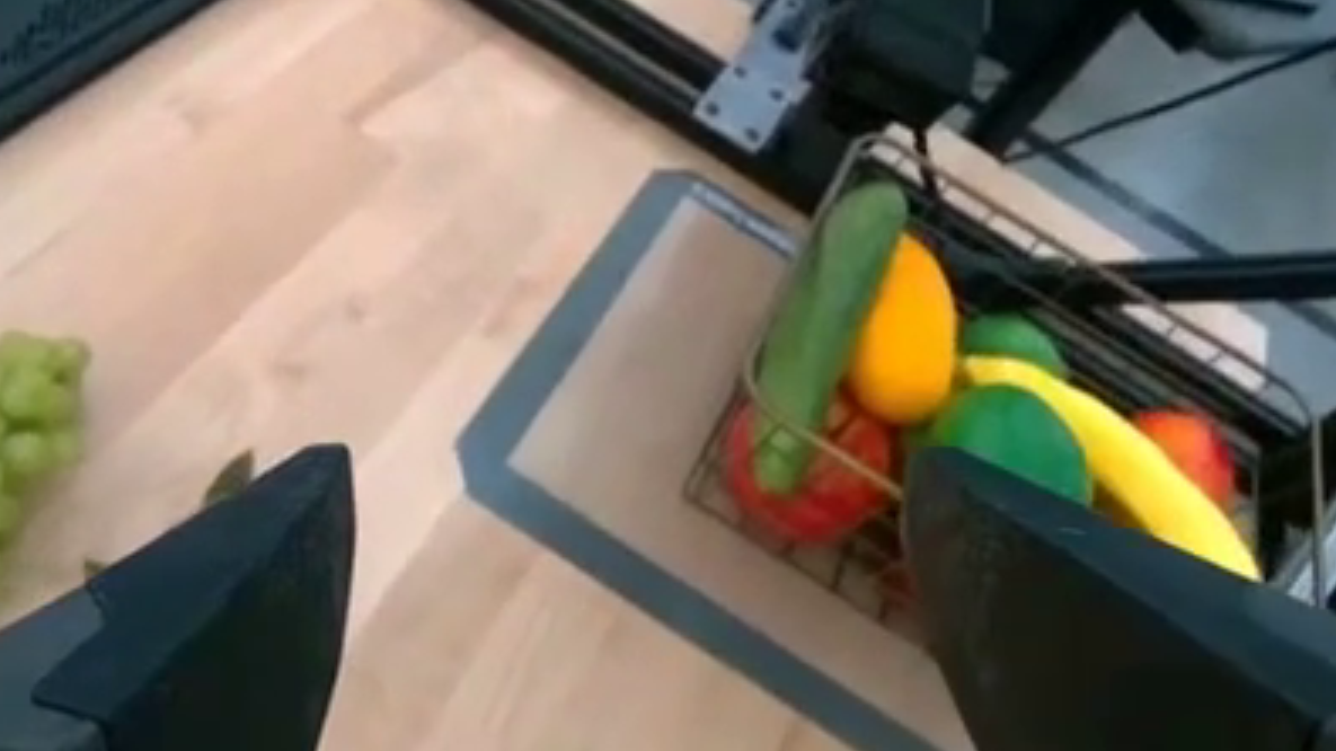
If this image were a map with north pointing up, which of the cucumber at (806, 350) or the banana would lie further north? The cucumber
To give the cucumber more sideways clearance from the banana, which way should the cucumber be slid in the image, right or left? Left
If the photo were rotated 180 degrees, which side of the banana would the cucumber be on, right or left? Right
